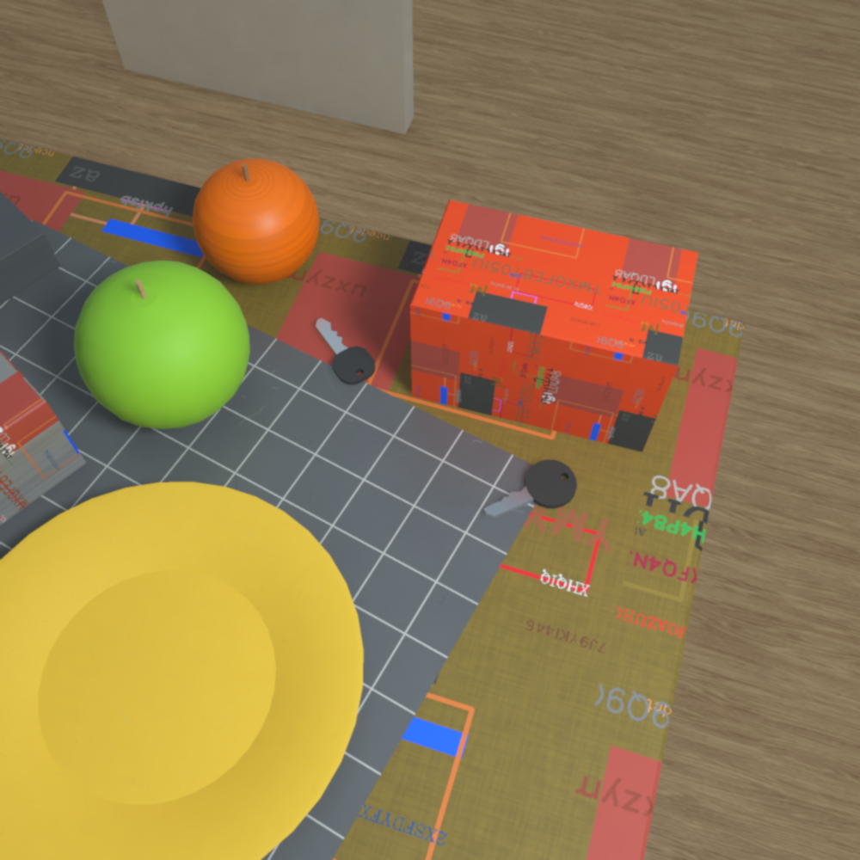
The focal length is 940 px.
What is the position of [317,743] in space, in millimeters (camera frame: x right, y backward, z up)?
(-46, -384, -128)

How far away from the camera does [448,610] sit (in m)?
0.428

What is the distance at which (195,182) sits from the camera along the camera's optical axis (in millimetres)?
1763

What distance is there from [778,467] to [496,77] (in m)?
0.984

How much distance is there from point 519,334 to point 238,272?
16.4 centimetres

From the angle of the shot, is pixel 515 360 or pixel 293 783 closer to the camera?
pixel 293 783

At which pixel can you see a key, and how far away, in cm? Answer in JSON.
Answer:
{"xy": [539, 488], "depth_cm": 45.6}

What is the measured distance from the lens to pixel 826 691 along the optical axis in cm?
128.7

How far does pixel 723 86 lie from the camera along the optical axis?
1.905 m

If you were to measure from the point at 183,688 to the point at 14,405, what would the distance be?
14.4cm

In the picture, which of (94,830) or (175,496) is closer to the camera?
(94,830)

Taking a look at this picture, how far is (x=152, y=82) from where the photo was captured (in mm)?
1903

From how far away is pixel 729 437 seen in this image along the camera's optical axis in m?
1.489

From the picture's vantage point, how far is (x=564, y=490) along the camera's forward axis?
45.5 cm

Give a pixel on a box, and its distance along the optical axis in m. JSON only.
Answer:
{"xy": [549, 323], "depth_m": 0.415}

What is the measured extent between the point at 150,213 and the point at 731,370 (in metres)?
0.341

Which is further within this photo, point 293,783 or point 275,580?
point 275,580

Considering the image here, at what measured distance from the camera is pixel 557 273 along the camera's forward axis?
429 mm

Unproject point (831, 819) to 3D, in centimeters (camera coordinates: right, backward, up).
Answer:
(51.3, -120.4, -49.8)
